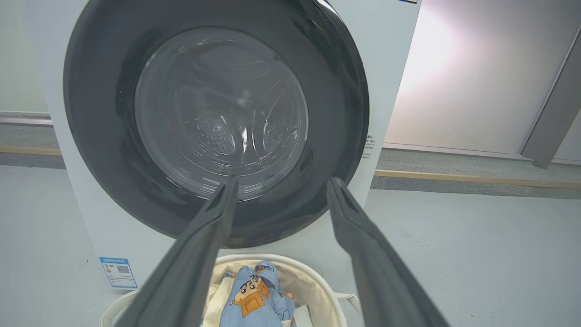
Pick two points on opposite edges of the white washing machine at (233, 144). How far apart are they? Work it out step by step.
True size ~ 58.4 cm
Endpoints: (59, 144), (381, 144)
Size in the image = 381 - 59 = 322 px
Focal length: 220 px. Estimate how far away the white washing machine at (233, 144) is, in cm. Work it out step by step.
Depth = focal length * true size / size in the image = 220 * 58.4 / 322 = 39.9 cm
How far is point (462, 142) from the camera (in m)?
1.57
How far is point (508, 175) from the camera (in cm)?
135.1
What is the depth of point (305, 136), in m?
0.41
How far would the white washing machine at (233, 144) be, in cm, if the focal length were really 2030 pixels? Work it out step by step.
Depth = focal length * true size / size in the image = 2030 * 58.4 / 322 = 368.2 cm
